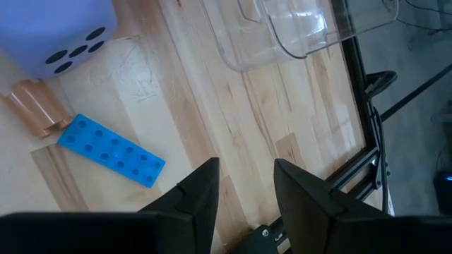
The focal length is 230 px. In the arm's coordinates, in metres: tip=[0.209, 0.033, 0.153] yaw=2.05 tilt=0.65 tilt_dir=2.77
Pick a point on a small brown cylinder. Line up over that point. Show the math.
Small brown cylinder: at (32, 101)
Going straight down, the gripper lands at: (160, 151)
Offset right in the picture ≈ -0.108 m
Offset up in the picture ≈ 0.043 m
Picture right, in the arm's axes = (cos(yaw), sin(yaw)) = (cos(2.05), sin(2.05)) = (-0.461, 0.887)
Picture up, in the arm's axes = (-sin(yaw), cos(yaw)) = (-0.887, -0.461)
Move = offset right * picture right + offset up * picture up = -0.108 * (-0.461, 0.887) + 0.043 * (-0.887, -0.461) = (0.012, -0.116) m
Goal = tip + move = (0.209, 0.033) + (0.012, -0.116) = (0.221, -0.083) m
Distance to move = sqrt(0.012^2 + (-0.116)^2) = 0.117 m
Lined up before moving (within 0.02 m)? 0.117 >= 0.02, so no
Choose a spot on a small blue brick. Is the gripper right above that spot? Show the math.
Small blue brick: at (87, 137)
Going straight down, the gripper lands at: (160, 151)
Offset right in the picture ≈ -0.070 m
Offset up in the picture ≈ 0.014 m
Picture right, in the arm's axes = (cos(yaw), sin(yaw)) = (cos(2.05), sin(2.05)) = (-0.461, 0.887)
Picture up, in the arm's axes = (-sin(yaw), cos(yaw)) = (-0.887, -0.461)
Move = offset right * picture right + offset up * picture up = -0.070 * (-0.461, 0.887) + 0.014 * (-0.887, -0.461) = (0.020, -0.069) m
Goal = tip + move = (0.209, 0.033) + (0.020, -0.069) = (0.229, -0.036) m
Distance to move = sqrt(0.020^2 + (-0.069)^2) = 0.072 m
Lined up (within 0.02 m)? 0.072 >= 0.02, so no
